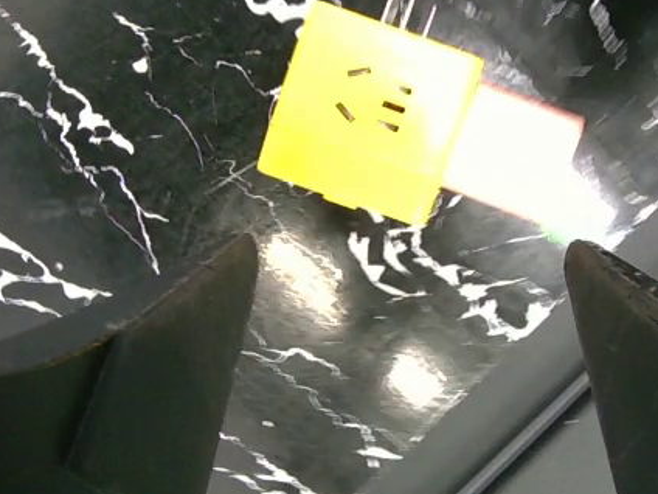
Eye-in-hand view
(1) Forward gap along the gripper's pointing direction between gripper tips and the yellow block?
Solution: Approximately 2.5 inches.
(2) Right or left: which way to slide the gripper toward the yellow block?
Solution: I'd say left.
